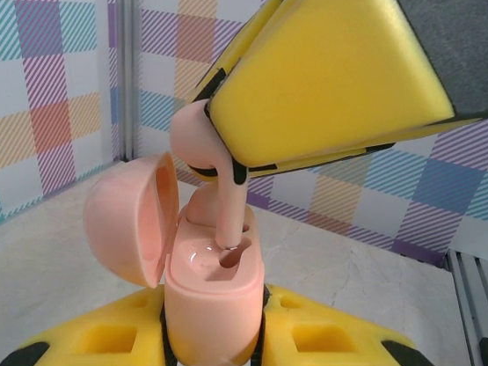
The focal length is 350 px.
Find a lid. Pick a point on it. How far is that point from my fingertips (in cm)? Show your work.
Where the fingertips would meet: at (214, 306), depth ~ 9.3 cm
Lid: at (131, 209), depth ~ 6.6 cm
Forward = object depth - fingertip depth = 6.6 - 9.3 = -2.7 cm
Right of the fingertips ~ -1.6 cm
Down from the fingertips ~ -2.9 cm
Total distance = sqrt(forward**2 + right**2 + down**2) = sqrt((-2.7)**2 + (-1.6)**2 + (-2.9)**2) = 4.3 cm
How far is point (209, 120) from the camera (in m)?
0.068
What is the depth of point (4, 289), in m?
0.460
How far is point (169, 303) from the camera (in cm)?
7.0
